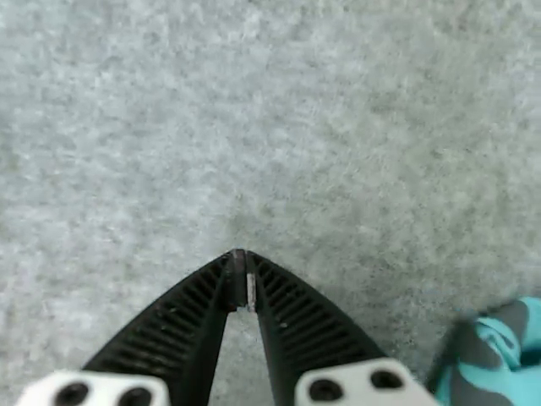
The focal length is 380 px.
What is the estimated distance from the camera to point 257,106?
11.1 centimetres

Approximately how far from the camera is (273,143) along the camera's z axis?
114 mm

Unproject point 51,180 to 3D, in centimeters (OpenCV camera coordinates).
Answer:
(-5.9, -0.5, 10.9)

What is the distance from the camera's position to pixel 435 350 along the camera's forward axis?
132mm

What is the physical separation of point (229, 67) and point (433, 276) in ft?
0.30

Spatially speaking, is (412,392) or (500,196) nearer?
(412,392)

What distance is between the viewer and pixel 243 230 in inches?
4.63

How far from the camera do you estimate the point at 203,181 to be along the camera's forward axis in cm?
11.4

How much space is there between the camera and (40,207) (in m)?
0.11

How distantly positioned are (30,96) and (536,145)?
0.15 meters

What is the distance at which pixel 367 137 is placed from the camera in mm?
116

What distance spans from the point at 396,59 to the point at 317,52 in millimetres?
24

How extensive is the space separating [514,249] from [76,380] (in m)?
0.13

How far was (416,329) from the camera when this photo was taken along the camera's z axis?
0.13 meters

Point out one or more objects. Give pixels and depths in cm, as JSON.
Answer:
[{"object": "teal shirt", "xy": [499, 356], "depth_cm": 12.2}]

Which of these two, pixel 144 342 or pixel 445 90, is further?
pixel 445 90

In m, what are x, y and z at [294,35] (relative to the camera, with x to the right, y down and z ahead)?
(0.010, -0.046, 0.109)

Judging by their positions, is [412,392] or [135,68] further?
[135,68]
